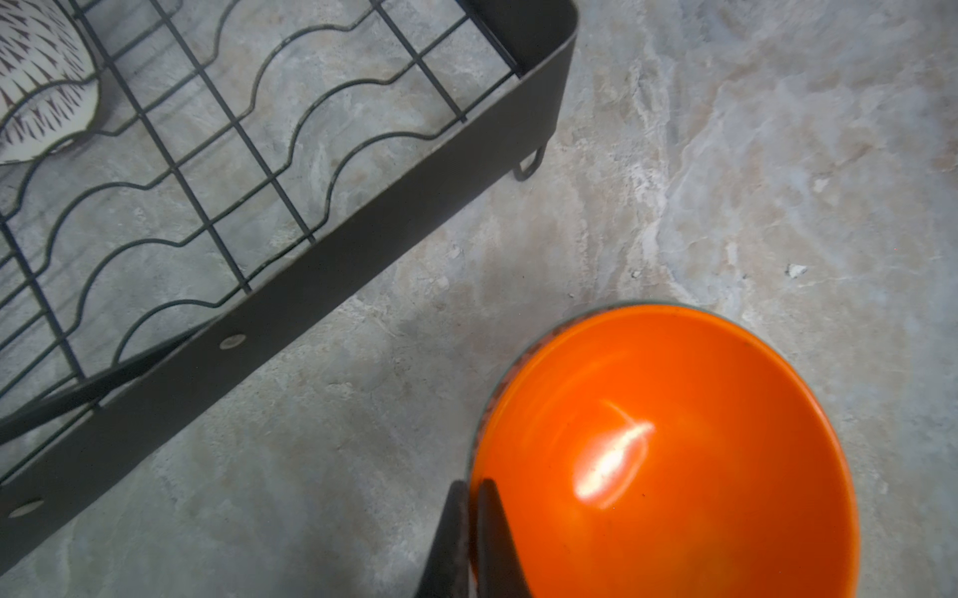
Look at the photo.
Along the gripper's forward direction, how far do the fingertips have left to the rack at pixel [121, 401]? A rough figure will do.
2 centimeters.
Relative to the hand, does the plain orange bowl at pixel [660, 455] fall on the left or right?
My answer: right.
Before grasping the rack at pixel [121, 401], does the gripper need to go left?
Yes
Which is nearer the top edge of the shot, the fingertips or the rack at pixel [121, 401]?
The rack at pixel [121, 401] is nearer the top of the shot than the fingertips.
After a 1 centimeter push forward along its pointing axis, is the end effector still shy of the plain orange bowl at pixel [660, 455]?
Yes
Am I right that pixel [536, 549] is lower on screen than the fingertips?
Yes.
